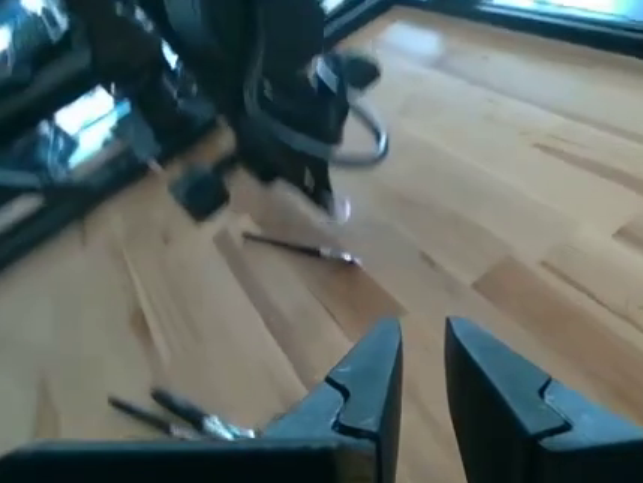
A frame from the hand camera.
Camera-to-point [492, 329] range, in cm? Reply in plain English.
Seen from the camera, point [492, 329] lies at a depth of 30 centimetres.
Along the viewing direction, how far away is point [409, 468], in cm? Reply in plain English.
The camera is separated from point [409, 468] by 27 centimetres.
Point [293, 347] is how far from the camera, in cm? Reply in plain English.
The z-distance from the camera to point [293, 347] is 37 centimetres.
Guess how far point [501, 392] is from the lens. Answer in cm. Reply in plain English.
From where the picture was taken, point [501, 392] is about 7 centimetres away.
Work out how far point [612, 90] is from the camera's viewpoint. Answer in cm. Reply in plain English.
Judging by eye, point [612, 90] is 40 centimetres from the camera.
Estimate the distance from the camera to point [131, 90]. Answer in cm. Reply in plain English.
Measured from the camera, point [131, 90] is 62 centimetres away.
